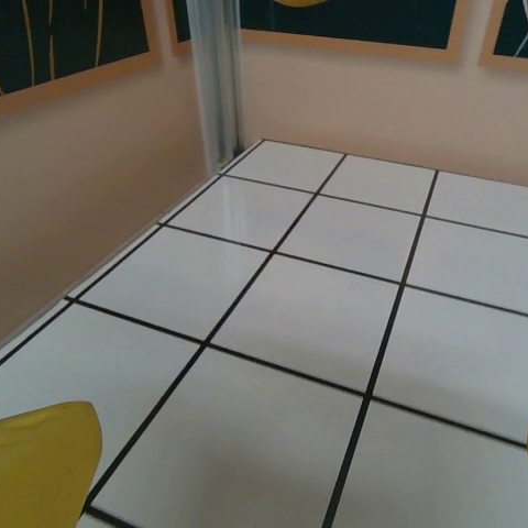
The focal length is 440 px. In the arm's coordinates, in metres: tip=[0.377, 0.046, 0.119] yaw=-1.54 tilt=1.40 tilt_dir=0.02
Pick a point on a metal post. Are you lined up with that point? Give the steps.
Metal post: at (215, 77)
Where the gripper would land if lowered straight down: below the picture
Offset right in the picture ≈ -0.098 m
Offset up in the picture ≈ 0.431 m
Picture right, in the arm's axes = (cos(yaw), sin(yaw)) = (cos(-1.54), sin(-1.54)) = (0.031, -1.000)
Picture up, in the arm's axes = (-sin(yaw), cos(yaw)) = (1.000, 0.031)
Move = offset right × picture right + offset up × picture up = -0.098 × (0.031, -1.000) + 0.431 × (1.000, 0.031) = (0.428, 0.111) m
New position = tip + move = (0.377, 0.046) + (0.428, 0.111) = (0.805, 0.157) m
Distance to move = √(0.428² + 0.111²) = 0.442 m
Lined up (within 0.02 m)? 0.442 ≥ 0.02, so no
